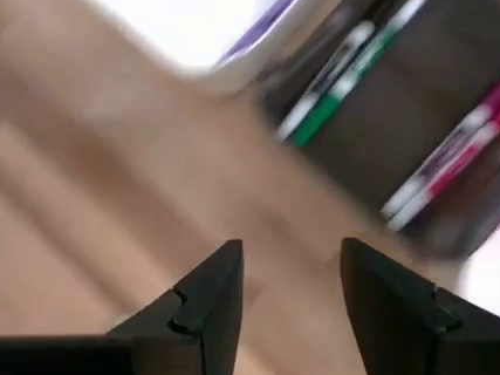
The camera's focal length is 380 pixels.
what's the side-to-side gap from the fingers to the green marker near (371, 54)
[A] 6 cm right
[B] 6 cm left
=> A
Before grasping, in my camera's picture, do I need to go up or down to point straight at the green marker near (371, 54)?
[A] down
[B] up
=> B
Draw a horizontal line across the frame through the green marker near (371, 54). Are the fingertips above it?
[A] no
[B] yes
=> A
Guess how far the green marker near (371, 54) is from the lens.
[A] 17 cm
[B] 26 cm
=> B
